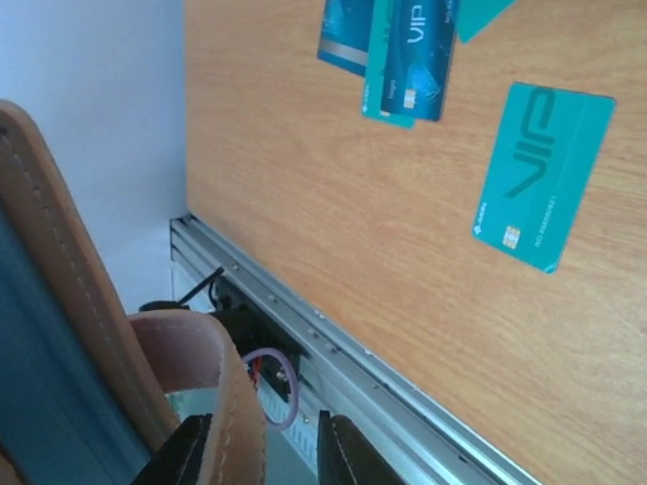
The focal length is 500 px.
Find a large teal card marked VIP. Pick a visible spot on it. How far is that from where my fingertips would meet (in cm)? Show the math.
Where the fingertips would meet: pixel (267, 439), depth: about 9.5 cm
Large teal card marked VIP: pixel (551, 131), depth: about 23.5 cm
Forward = object depth - fingertip depth = 23.5 - 9.5 = 14.0 cm
Right of the fingertips: about 13.7 cm
Down from the fingertips: about -9.7 cm
Straight-line distance = sqrt(forward^2 + right^2 + down^2) = sqrt(14.0^2 + 13.7^2 + (-9.7)^2) = 21.9 cm
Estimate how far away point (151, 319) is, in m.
0.105
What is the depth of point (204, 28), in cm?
59.1
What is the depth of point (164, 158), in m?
0.773
